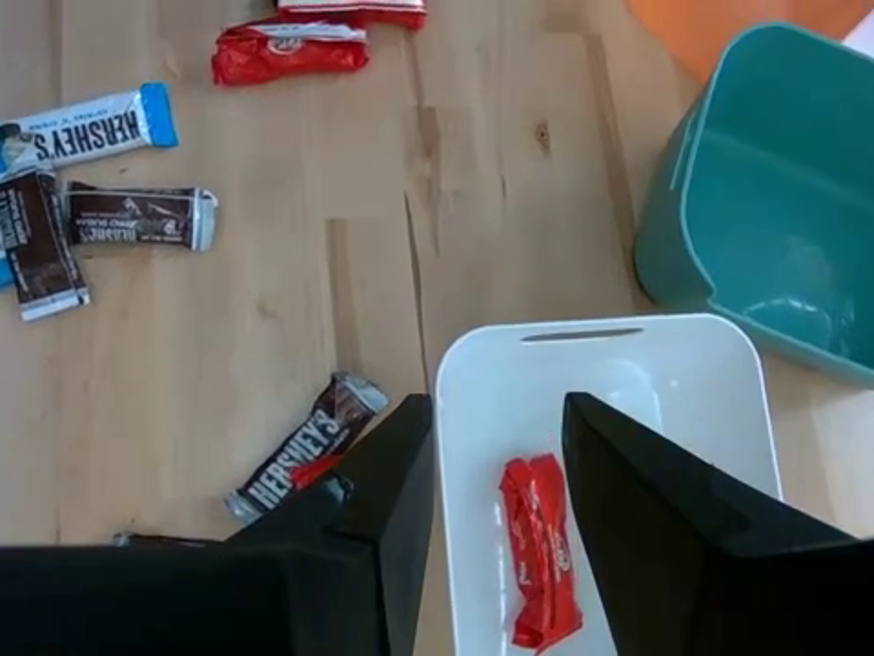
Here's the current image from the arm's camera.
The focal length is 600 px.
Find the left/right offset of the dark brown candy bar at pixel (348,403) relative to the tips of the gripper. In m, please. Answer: Around 0.063 meters left.
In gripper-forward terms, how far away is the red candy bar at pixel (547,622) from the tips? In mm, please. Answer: The red candy bar at pixel (547,622) is 111 millimeters ahead.
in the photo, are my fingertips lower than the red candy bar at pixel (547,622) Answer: No.
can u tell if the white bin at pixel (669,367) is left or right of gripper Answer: right
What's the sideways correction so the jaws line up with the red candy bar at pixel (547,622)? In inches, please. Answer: Should be 1.2 inches right.
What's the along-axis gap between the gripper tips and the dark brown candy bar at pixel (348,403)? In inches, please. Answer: 6.4 inches from the fingertips.
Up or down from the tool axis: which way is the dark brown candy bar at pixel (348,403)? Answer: In the gripper's frame, the vertical direction toward the dark brown candy bar at pixel (348,403) is down.
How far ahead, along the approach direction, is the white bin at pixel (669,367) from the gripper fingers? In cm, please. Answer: 18.0 centimeters along the approach axis.
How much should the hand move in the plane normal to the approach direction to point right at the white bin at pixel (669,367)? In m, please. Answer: To line the gripper up with the white bin at pixel (669,367) in its own frame, it should move 0.098 meters right and 0.071 meters down.
